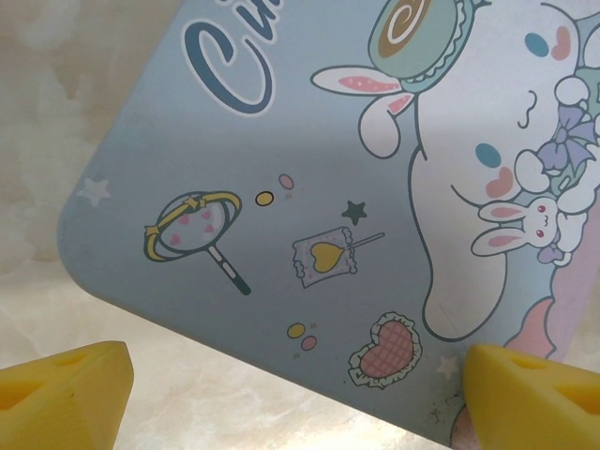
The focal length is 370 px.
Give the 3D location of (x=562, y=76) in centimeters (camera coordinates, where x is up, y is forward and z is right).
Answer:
(4.2, 10.0, 7.4)

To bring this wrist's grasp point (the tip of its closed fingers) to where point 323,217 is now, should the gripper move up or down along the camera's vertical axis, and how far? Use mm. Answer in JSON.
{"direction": "up", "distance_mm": 37}

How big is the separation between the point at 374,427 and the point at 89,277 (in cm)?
14.5

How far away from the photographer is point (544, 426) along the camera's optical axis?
0.215ft

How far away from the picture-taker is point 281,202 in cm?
8.3

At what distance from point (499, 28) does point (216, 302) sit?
0.329ft

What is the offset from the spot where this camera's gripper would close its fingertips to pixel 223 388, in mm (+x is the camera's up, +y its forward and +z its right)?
(-33, 59, -30)

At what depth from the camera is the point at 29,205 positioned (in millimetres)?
140

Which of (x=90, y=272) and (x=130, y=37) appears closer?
(x=90, y=272)

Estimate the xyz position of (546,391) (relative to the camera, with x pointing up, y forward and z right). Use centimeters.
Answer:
(-3.0, 6.8, 4.7)

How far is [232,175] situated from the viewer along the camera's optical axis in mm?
81

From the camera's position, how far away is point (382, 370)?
87 mm

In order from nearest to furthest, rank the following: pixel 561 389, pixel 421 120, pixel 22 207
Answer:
1. pixel 561 389
2. pixel 421 120
3. pixel 22 207

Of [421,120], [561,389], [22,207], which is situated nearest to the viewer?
[561,389]

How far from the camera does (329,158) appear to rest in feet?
0.281

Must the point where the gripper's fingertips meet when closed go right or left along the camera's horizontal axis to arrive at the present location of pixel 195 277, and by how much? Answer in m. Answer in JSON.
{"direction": "left", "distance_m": 0.022}

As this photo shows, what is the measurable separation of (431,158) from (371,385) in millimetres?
57

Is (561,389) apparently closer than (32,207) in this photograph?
Yes

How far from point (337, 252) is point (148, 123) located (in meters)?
0.050

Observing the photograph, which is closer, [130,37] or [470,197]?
[470,197]

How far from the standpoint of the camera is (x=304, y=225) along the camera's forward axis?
0.084 meters

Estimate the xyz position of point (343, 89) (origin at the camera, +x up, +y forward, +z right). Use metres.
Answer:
(0.033, 0.087, 0.012)

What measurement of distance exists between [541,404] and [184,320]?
0.231 feet

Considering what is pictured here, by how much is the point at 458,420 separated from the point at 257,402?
0.294ft

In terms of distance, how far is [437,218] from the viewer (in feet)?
0.299

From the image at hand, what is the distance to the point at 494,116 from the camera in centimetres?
9.5

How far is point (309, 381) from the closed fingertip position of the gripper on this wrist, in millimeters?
10
